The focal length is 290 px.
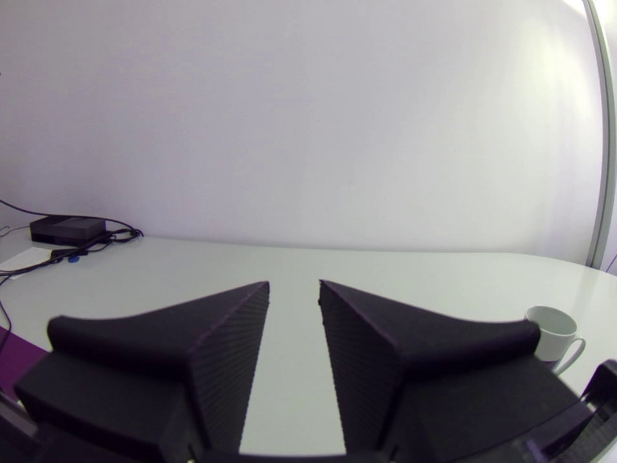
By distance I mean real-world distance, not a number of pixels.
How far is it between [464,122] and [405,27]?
33.3 centimetres

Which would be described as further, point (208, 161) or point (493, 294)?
point (208, 161)

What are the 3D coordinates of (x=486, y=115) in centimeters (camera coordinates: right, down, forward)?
(56.8, -35.2, 74.5)

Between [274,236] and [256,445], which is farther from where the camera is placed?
[274,236]

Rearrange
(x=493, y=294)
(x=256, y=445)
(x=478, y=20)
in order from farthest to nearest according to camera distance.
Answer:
(x=478, y=20) > (x=493, y=294) > (x=256, y=445)

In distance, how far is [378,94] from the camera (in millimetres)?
716

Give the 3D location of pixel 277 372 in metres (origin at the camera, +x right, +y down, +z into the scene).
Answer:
(-0.035, 0.171, 0.324)

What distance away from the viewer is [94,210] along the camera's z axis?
744 millimetres

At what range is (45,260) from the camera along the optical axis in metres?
0.484

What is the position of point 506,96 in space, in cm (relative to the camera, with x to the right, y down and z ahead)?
(67.1, -43.1, 73.0)

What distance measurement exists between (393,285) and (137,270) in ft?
1.791

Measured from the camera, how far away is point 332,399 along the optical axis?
28.5 cm

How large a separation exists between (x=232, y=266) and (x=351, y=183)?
37.9cm

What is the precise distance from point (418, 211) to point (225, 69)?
2.200ft

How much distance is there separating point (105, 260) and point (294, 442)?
0.590m

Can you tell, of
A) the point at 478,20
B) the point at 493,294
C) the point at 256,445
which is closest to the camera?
the point at 256,445

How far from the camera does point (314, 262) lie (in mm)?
708

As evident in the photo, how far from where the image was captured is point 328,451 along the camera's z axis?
0.697 feet

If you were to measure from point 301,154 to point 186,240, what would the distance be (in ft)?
1.336

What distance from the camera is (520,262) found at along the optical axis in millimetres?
751

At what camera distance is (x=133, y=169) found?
72.3cm

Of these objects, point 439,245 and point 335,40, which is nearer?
point 335,40

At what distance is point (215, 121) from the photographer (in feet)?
2.324
